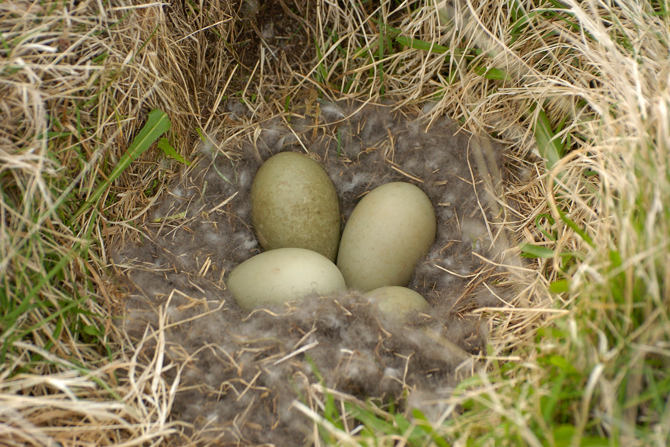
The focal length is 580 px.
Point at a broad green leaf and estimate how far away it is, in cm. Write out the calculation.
Pixel: (133, 153)
Endpoints: (75, 218), (166, 114)
Size in pixels = sqrt((166 - 75)^2 + (218 - 114)^2) = 138 px
Actual size ≈ 8.8 cm
Depth = focal length * actual size / size in pixels = 580 * 8.8 / 138 = 37.0 cm
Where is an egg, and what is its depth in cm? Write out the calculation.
Pixel: (283, 277)
Endpoints: (225, 284), (338, 271)
Size in pixels = sqrt((338 - 225)^2 + (284 - 271)^2) = 114 px
Actual size ≈ 7.2 cm
Depth = focal length * actual size / size in pixels = 580 * 7.2 / 114 = 36.6 cm
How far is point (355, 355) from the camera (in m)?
0.319
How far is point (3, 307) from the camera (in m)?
0.290
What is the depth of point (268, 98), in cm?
45.9
